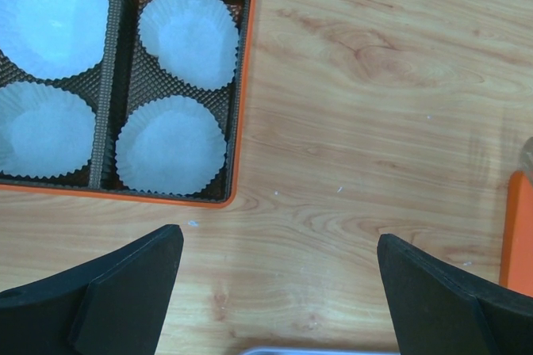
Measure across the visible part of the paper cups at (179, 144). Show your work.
True size ~ 8.9 cm
Opposite edges: (117, 140), (225, 148)
Apparent size = sqrt((225 - 117)**2 + (148 - 140)**2) = 108 px
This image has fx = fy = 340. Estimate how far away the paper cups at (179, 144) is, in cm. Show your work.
Depth = focal length * true size / apparent size = 340 * 8.9 / 108 = 28.0 cm
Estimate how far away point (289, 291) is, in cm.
33.2
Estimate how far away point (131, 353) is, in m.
0.102
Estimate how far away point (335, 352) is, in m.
0.327
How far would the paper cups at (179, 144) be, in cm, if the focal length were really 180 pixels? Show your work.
Depth = focal length * true size / apparent size = 180 * 8.9 / 108 = 14.8 cm
